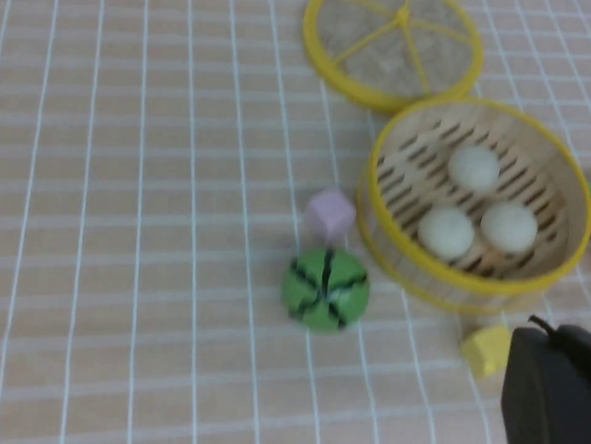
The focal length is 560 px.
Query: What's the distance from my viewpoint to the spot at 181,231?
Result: Approximately 53.2 cm.
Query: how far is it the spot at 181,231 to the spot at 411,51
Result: Approximately 33.8 cm.
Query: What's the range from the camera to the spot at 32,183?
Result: Approximately 53.8 cm.
